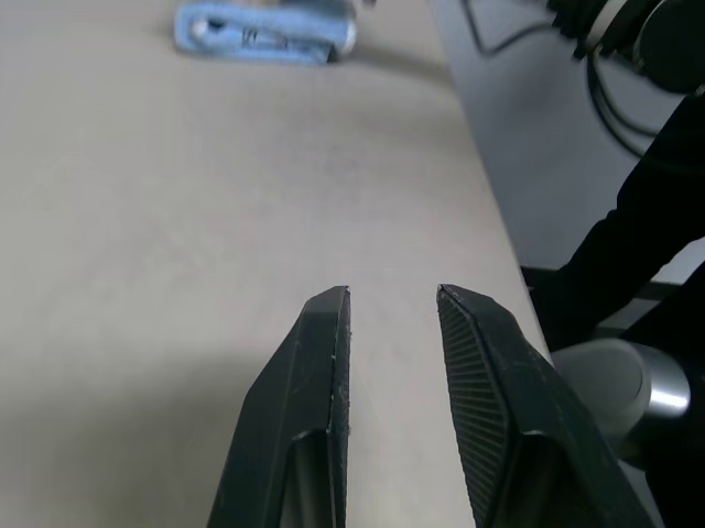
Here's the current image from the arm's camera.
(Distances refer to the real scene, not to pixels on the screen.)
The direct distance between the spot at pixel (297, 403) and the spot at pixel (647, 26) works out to 31.5 cm.
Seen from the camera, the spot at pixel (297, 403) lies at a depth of 6.2 cm.
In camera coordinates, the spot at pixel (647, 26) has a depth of 25.7 cm.
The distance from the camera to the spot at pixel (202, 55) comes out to 39.8 cm.
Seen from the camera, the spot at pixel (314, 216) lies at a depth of 24.2 cm.
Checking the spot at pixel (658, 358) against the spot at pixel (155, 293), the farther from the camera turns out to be the spot at pixel (658, 358).
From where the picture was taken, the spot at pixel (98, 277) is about 19.7 cm away.
